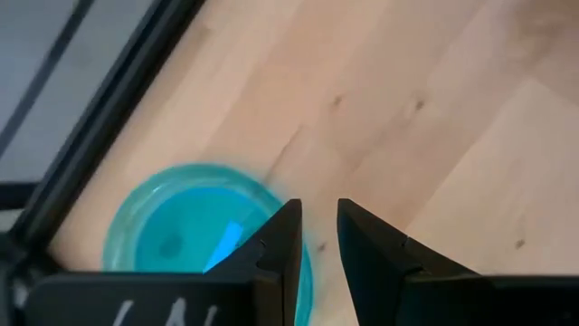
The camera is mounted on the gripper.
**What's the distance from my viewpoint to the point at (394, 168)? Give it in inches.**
7.2 inches

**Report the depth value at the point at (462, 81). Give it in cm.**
17.5 centimetres

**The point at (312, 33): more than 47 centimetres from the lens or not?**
No

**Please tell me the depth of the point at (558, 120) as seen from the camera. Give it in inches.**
6.5 inches

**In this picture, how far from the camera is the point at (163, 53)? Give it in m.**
0.210 metres

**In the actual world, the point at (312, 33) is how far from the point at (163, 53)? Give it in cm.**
10.8 centimetres

